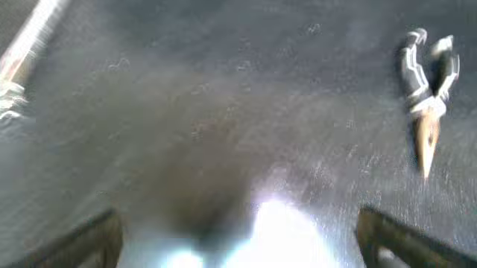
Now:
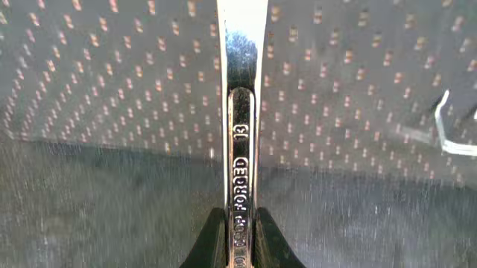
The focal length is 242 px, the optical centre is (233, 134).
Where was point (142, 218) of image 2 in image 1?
[144, 12]
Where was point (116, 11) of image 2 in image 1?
out of view
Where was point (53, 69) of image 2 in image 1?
out of view
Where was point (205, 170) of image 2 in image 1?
out of view
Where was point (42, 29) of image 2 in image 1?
out of view
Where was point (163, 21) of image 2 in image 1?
out of view
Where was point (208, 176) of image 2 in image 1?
out of view
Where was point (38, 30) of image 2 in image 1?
out of view
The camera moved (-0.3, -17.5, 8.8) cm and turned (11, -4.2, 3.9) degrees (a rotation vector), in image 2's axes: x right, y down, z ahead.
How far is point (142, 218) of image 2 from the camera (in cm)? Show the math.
In image 1: (144, 12)
Lens distortion: small
Without the rotation = (144, 12) rotated by (-11, 4.2, -3.9) degrees = (163, 73)
Shift in y = 73 − 218 = -145 px
Pixels from centre = 73 − 134 = -61 px
Depth = (focal length × move down − pixels from centre × move ahead) ÷ shift = (242 × (-17.5) − (-61) × 8.8) ÷ (-145) = (-4235 − (-536.8)) ÷ (-145) = -3698.2 ÷ (-145) = 25.5 cm
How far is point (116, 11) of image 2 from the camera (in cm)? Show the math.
In image 1: out of view, so can't triangulate
Depth ≈ 16.1 cm
